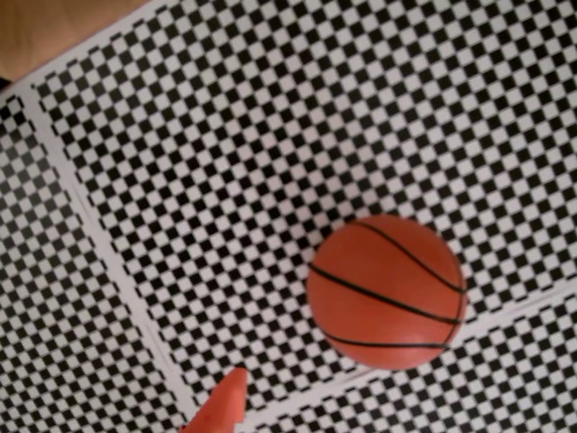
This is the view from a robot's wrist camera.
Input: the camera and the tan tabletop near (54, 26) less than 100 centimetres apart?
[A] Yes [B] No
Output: A
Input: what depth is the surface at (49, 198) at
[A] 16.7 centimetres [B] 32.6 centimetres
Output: A
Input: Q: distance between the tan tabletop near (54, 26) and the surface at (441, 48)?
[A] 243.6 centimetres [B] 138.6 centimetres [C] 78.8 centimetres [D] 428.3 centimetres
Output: C
